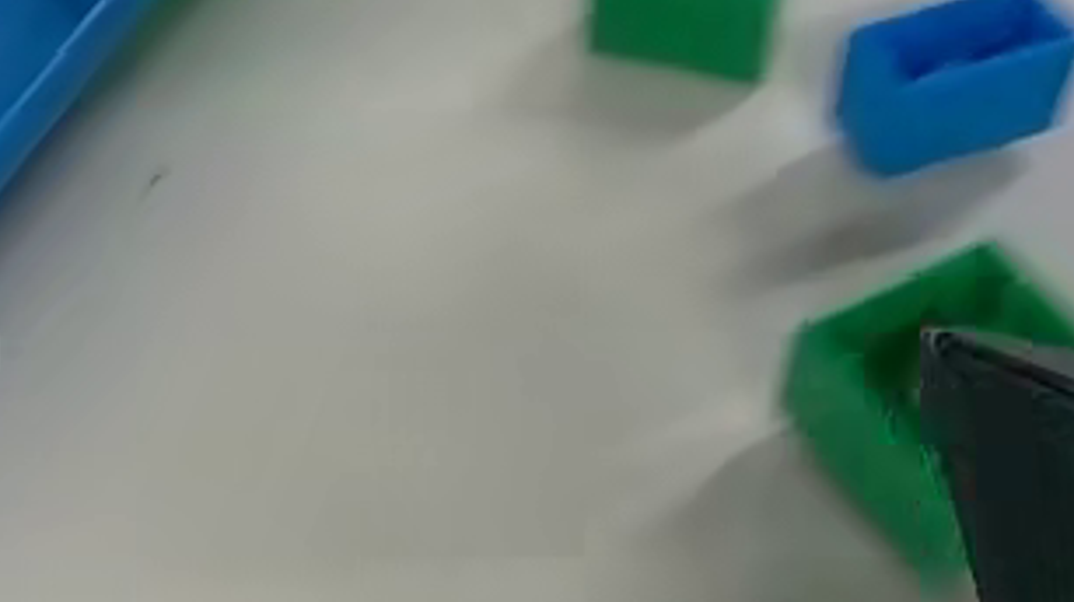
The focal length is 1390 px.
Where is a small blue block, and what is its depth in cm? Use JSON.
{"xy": [946, 82], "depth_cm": 20.3}
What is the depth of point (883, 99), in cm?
20.8
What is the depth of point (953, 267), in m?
0.183
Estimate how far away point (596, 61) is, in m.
0.250
